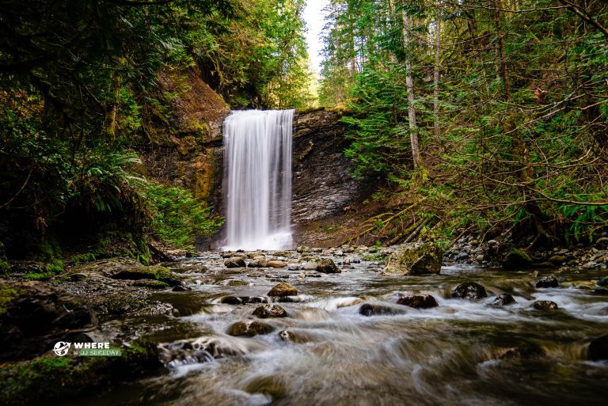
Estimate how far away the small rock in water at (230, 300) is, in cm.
425.4
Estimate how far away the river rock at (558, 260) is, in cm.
602.3
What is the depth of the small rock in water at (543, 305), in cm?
391.8
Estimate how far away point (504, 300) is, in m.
4.145
